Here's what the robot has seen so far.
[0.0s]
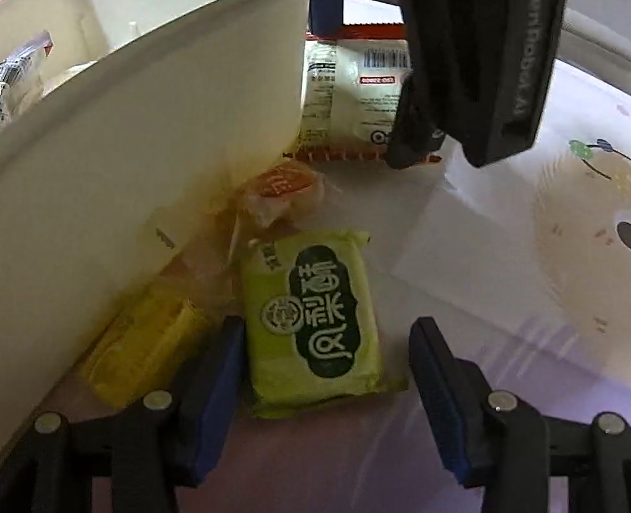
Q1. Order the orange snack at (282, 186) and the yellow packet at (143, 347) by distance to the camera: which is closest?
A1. That's the yellow packet.

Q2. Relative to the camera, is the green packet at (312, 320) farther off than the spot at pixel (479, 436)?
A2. yes

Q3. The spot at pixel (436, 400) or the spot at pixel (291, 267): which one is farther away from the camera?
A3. I think the spot at pixel (291, 267).

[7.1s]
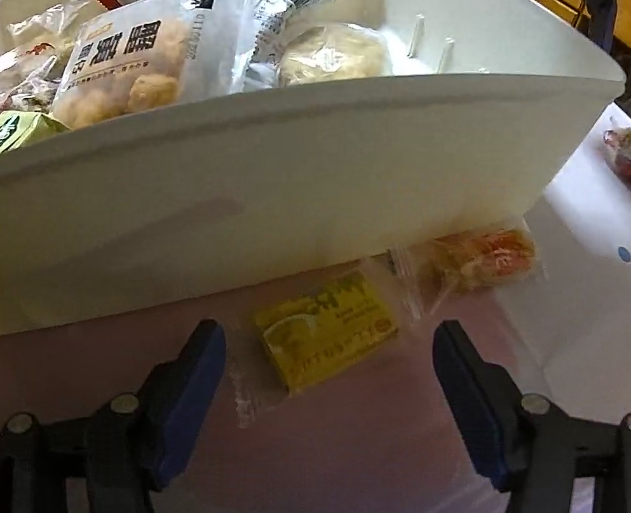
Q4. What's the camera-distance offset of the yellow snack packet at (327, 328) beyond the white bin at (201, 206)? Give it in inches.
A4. The yellow snack packet at (327, 328) sits 1.2 inches further back.

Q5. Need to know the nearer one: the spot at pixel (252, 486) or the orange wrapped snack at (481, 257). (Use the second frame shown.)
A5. The closer one is the spot at pixel (252, 486).

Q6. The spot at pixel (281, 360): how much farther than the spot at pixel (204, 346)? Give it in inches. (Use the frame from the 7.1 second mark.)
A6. Something like 0.8 inches.

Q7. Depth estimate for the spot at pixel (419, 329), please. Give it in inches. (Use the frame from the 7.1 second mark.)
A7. Its depth is about 5.6 inches.

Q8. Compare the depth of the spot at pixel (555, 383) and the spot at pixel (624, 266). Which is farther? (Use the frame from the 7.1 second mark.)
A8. My answer is the spot at pixel (624, 266).

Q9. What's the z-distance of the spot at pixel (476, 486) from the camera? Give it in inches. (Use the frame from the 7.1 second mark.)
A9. Maybe 4.3 inches.

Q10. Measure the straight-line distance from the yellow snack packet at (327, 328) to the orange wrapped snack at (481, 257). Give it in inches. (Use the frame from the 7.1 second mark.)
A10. Best guess: 2.5 inches.

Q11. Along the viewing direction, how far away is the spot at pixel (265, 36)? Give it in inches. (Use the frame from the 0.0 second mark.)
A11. About 4.4 inches.

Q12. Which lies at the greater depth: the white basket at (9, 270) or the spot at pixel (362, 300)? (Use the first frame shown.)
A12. The spot at pixel (362, 300) is further away.

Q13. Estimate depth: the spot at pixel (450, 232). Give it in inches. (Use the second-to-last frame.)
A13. Its depth is about 6.0 inches.

